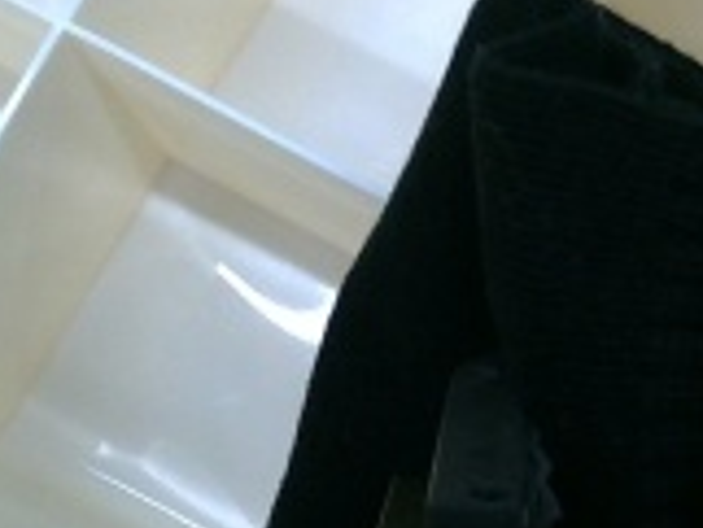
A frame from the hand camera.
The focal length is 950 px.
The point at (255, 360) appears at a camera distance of 175 mm.
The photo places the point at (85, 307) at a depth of 181 mm.
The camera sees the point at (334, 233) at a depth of 170 mm.
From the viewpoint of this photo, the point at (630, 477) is 80 mm away.
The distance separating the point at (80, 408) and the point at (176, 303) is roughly 24 mm.
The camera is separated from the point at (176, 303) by 179 mm.
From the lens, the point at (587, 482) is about 81 mm away.
